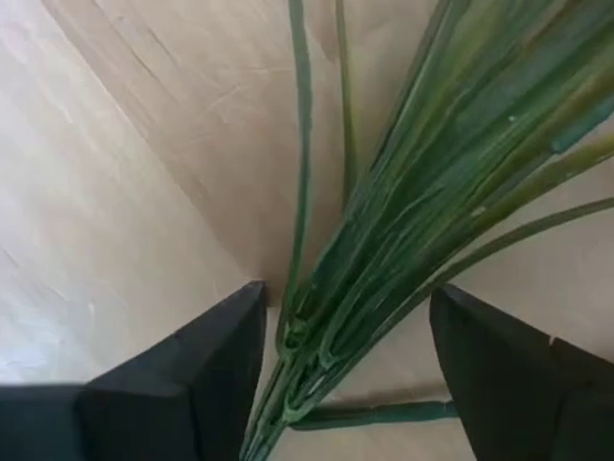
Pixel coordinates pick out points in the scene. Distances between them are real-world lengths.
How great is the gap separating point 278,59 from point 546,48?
0.201 feet

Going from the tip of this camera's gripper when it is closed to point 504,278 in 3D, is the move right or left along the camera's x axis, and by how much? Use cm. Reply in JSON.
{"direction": "right", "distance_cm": 4.3}

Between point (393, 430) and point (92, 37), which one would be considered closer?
point (92, 37)

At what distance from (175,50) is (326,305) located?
0.232ft

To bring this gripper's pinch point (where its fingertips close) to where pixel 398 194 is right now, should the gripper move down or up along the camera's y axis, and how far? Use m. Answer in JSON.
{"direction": "up", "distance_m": 0.027}

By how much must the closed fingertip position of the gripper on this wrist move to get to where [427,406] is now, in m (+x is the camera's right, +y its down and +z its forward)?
(0.024, 0.034, 0.012)

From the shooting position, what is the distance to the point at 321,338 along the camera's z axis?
0.354 ft

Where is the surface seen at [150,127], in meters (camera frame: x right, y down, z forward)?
(-0.037, -0.025, 0.099)

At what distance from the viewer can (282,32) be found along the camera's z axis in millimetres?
94

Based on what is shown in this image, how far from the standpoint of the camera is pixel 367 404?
122mm

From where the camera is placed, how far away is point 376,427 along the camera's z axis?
124 millimetres

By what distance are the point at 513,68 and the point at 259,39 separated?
0.059m

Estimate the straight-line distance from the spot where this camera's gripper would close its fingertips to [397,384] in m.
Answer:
0.032

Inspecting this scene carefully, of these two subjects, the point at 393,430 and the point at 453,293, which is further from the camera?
the point at 393,430

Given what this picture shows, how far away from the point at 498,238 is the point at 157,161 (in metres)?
0.089

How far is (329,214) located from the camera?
10.4 cm

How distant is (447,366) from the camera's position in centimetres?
9.3

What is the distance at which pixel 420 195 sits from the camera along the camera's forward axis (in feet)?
0.326

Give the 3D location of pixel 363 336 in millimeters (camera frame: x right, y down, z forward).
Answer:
(15, 28, 109)

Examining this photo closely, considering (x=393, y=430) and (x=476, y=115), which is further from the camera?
(x=393, y=430)

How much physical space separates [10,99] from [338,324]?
0.095 metres

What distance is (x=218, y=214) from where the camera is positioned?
0.105 meters

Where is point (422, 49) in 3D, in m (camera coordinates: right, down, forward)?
(0.027, -0.042, 0.094)

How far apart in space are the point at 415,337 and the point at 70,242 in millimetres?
95

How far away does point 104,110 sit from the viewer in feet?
0.321
